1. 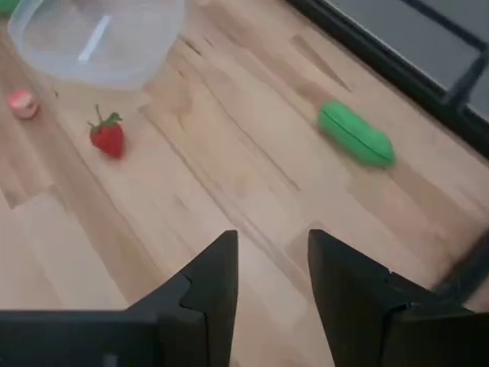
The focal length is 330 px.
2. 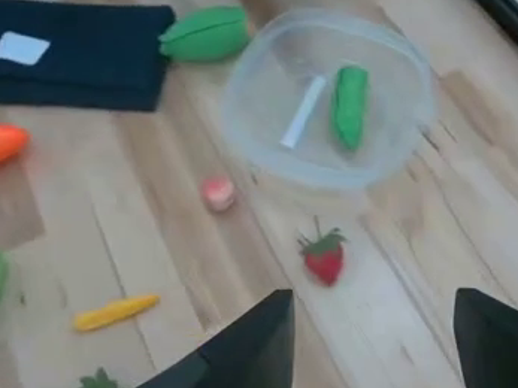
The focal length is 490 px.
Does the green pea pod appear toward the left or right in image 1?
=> right
